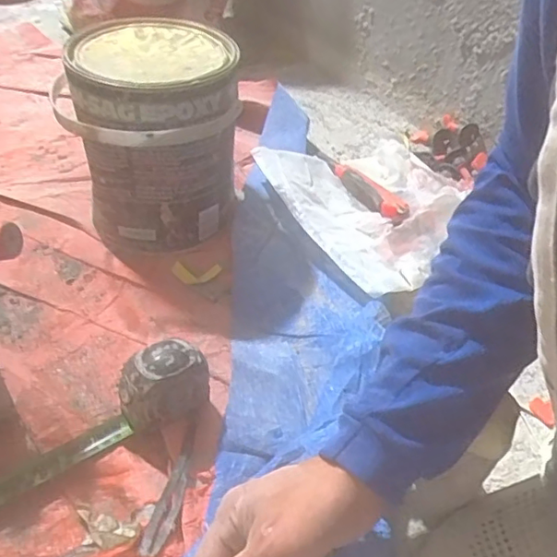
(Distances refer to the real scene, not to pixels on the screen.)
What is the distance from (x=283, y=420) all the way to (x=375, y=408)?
14.3cm

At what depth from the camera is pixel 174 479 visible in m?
0.416

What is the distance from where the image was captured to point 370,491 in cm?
32.8

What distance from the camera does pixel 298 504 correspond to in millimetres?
322

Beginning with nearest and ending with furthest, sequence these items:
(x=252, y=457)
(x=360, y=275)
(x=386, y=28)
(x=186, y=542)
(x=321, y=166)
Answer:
(x=186, y=542) < (x=252, y=457) < (x=360, y=275) < (x=321, y=166) < (x=386, y=28)

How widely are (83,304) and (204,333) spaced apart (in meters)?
0.129

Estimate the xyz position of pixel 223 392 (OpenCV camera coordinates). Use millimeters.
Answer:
(-47, 98, 490)

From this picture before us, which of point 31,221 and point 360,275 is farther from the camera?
point 31,221

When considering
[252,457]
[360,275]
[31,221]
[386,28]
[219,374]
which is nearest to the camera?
[252,457]

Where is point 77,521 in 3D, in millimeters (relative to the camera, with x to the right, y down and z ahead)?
(-142, 171, 401)

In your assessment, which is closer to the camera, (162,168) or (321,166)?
(162,168)

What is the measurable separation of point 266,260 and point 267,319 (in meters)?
0.077

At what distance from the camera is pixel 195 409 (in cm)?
46.1

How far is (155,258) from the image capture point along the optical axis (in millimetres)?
615

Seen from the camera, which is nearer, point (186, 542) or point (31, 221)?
point (186, 542)

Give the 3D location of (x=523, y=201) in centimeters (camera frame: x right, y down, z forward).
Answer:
(14.5, -4.6, 33.6)

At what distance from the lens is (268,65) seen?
93.3cm

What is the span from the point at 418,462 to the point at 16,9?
1087 millimetres

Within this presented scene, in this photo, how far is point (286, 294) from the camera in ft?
1.882

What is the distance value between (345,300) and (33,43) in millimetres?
717

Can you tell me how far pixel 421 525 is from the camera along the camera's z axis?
0.418 metres

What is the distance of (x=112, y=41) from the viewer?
22.14 inches

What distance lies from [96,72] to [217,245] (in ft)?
0.675
